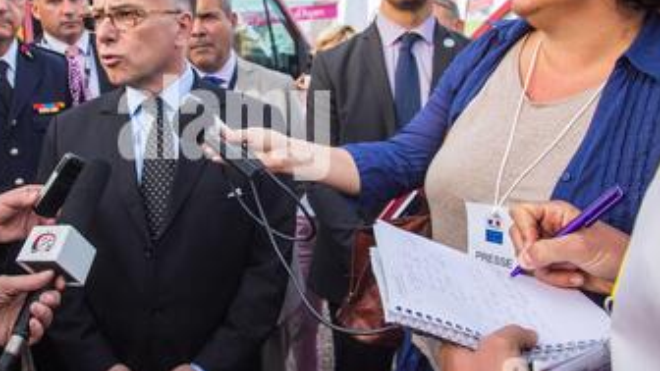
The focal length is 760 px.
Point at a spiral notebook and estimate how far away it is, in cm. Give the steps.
Pixel: (478, 297)
Edge pixels: (372, 265), (607, 336)
Size in pixels = √((607 - 372)² + (336 - 265)²) = 245 px
Real size ≈ 19.1 cm
Distance from the camera = focal length × real size / size in pixels = 760 × 19.1 / 245 = 59.2 cm
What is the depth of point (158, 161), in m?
0.976
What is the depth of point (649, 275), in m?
0.436
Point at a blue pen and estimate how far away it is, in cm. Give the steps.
Pixel: (586, 216)
Edge pixels: (509, 275), (621, 189)
Size in pixels = √((621 - 509)² + (275 - 189)²) = 141 px
Real size ≈ 11.3 cm
Distance from the camera = focal length × real size / size in pixels = 760 × 11.3 / 141 = 60.9 cm
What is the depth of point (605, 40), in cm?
71.4
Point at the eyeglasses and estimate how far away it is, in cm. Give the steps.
Pixel: (124, 16)
Edge pixels: (83, 18), (185, 12)
Size in pixels = √((185 - 83)² + (18 - 12)²) = 102 px
Real size ≈ 14.6 cm
Distance from the camera = focal length × real size / size in pixels = 760 × 14.6 / 102 = 108.8 cm
